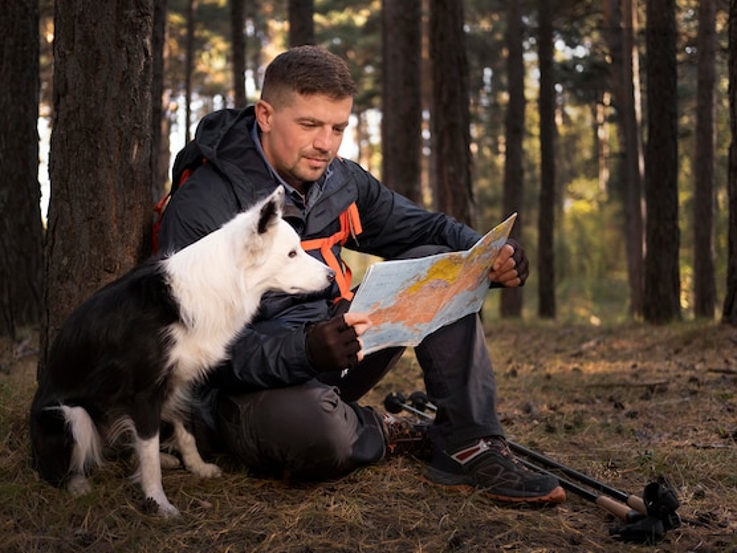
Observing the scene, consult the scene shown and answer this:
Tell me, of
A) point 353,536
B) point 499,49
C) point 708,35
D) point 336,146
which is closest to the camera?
point 353,536

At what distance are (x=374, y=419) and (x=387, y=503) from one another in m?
0.56

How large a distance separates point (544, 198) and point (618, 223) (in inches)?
672

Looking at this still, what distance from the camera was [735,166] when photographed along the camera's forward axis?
930 cm

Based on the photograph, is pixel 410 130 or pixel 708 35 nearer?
pixel 410 130

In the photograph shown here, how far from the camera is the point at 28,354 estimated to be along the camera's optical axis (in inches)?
292

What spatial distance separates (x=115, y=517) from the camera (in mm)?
3693

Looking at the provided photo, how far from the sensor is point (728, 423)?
581 centimetres

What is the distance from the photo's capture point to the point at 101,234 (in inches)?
180

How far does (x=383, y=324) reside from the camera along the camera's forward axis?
3.89 m

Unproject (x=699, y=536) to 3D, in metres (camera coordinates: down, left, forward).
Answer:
(1.14, -1.45, 3.69)

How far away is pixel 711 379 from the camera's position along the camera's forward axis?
7.25 m

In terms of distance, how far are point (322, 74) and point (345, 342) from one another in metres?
1.42

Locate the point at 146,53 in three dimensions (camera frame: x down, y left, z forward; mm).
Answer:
(-1259, 1255, 4676)

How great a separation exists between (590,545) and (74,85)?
3.49 meters

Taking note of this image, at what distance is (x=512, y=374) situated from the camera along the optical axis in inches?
323

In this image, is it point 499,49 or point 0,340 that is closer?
point 0,340

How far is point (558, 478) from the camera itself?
4265 millimetres

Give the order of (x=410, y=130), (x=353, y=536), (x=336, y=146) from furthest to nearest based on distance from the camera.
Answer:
(x=410, y=130) → (x=336, y=146) → (x=353, y=536)

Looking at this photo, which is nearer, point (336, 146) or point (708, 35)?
point (336, 146)

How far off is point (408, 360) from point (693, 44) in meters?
12.9

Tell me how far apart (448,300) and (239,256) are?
3.65 ft

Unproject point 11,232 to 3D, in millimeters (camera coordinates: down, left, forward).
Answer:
(-439, 3581, 8266)
